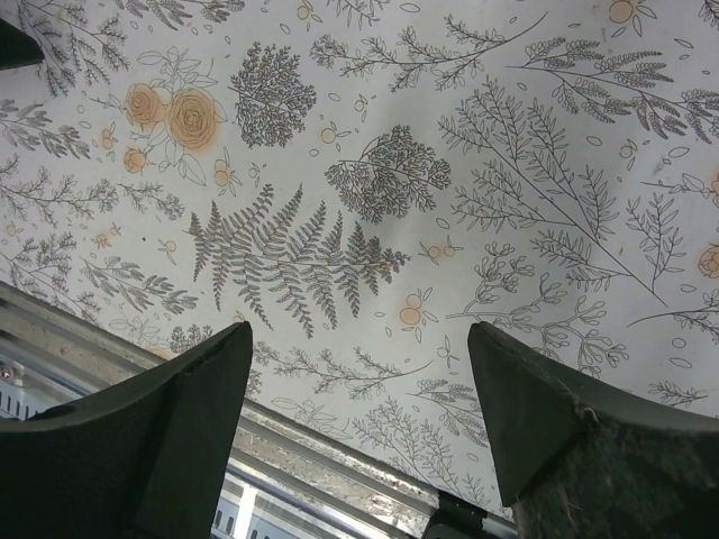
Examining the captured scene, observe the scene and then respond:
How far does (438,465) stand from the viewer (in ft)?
0.955

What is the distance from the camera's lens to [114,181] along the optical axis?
32.0cm

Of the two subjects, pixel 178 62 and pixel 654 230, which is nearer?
pixel 654 230

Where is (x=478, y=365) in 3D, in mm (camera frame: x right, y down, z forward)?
(36, 29, 139)

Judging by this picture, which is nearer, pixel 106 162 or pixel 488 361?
pixel 488 361

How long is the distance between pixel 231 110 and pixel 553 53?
0.629ft

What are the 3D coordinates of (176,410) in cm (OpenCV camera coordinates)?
(-3.8, 2.8, 8.9)

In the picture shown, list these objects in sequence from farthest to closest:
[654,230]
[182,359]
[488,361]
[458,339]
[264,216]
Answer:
[264,216] → [458,339] → [654,230] → [488,361] → [182,359]

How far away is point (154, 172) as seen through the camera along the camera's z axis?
0.308 meters

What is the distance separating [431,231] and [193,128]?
0.173m

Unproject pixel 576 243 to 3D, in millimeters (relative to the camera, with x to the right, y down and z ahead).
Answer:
(117, -17, 240)

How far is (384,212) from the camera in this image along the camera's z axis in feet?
0.876

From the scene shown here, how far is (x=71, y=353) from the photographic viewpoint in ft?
1.209

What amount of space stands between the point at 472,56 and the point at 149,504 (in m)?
0.244

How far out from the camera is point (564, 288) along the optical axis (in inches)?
9.69

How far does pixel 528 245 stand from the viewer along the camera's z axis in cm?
24.7

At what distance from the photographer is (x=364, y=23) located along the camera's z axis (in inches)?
9.77

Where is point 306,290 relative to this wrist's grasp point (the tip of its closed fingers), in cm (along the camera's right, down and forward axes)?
(-3.7, -0.8, 14.3)

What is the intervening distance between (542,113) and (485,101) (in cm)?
3.0

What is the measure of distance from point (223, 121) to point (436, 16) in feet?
0.478

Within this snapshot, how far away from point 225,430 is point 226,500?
0.279 meters

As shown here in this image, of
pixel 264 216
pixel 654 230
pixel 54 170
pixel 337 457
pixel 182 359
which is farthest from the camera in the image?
pixel 54 170

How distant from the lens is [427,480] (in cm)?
29.5

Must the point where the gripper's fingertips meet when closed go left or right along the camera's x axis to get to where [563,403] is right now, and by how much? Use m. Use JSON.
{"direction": "right", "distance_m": 0.037}

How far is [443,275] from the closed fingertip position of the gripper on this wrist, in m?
0.126

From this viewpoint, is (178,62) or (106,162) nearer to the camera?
(178,62)

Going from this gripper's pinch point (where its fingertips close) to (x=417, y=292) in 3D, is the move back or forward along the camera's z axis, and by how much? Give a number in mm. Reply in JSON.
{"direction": "forward", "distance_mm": 122}
